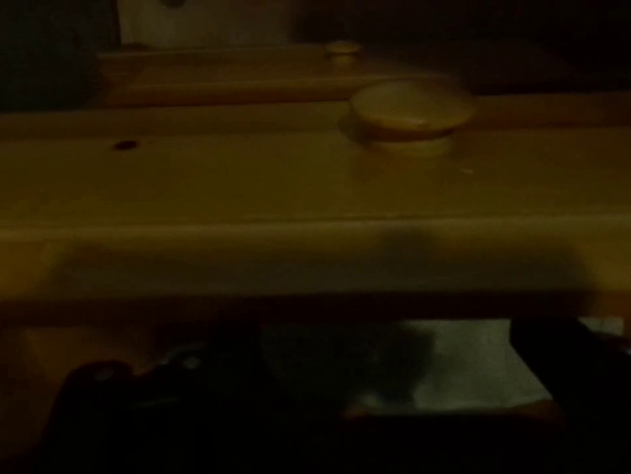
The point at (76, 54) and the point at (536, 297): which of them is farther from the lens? the point at (76, 54)
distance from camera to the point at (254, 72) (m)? 0.55 m
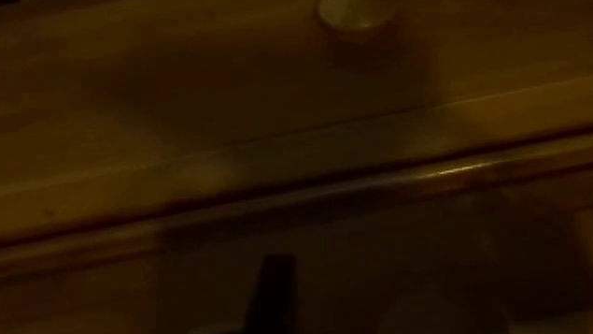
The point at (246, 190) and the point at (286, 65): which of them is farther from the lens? the point at (286, 65)
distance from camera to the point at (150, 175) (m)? 0.33 m
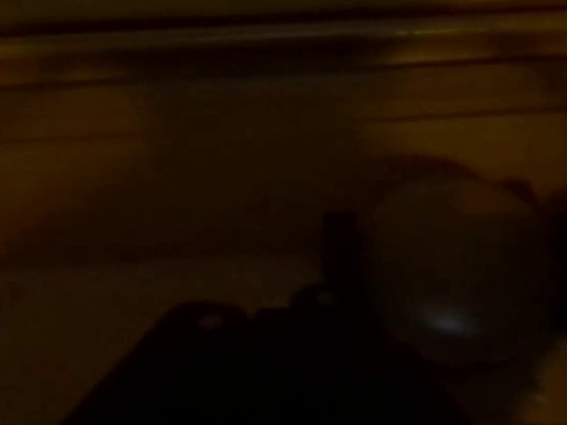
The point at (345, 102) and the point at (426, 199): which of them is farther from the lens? the point at (345, 102)
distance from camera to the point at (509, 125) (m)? 0.20 m
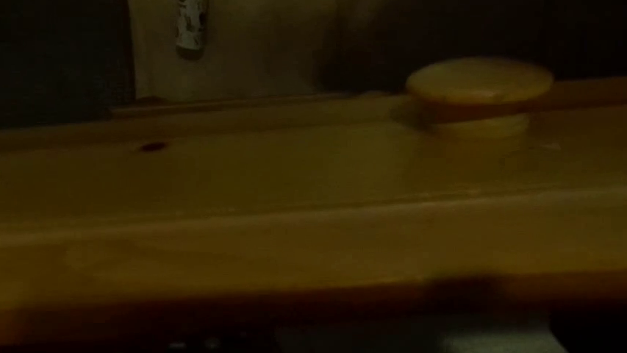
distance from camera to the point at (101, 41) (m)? 0.80 m
